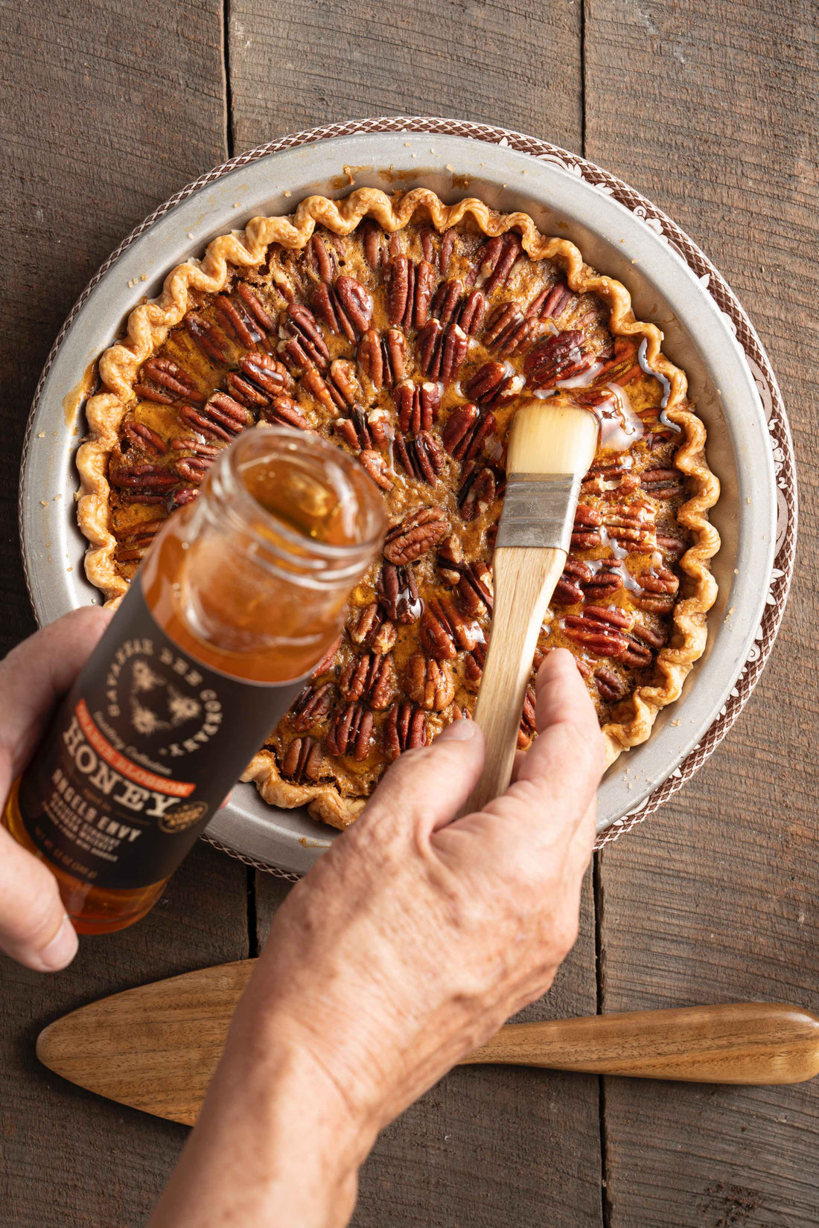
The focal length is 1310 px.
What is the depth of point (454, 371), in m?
0.47
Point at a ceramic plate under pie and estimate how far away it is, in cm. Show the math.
Position in the image: (441, 441)
Edges: (257, 158), (724, 699)
Size in the image = √((724 - 257)² + (699 - 158)²) = 715 px
True size ≈ 25.6 cm
Depth = focal length · true size / size in the image = 1310 · 25.6 / 715 = 46.9 cm
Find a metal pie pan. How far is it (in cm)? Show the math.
Position in the image: (616, 253)
Edges: (100, 277), (794, 523)
Size in the image = √((794 - 100)² + (523 - 277)²) = 736 px
True size ≈ 26.3 cm
Depth = focal length · true size / size in the image = 1310 · 26.3 / 736 = 46.8 cm
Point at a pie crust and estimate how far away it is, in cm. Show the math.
Position in the image: (534, 360)
Edges: (171, 277), (716, 591)
Size in the image = √((716 - 171)² + (591 - 277)²) = 629 px
True size ≈ 22.7 cm
Depth = focal length · true size / size in the image = 1310 · 22.7 / 629 = 47.3 cm
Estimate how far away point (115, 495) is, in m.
0.46
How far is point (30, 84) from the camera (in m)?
0.49
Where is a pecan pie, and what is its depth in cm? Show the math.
Position in the image: (432, 443)
Edges: (167, 281), (698, 655)
Size in the image = √((698 - 167)² + (655 - 281)²) = 649 px
True size ≈ 23.2 cm
Depth = focal length · true size / size in the image = 1310 · 23.2 / 649 = 46.8 cm
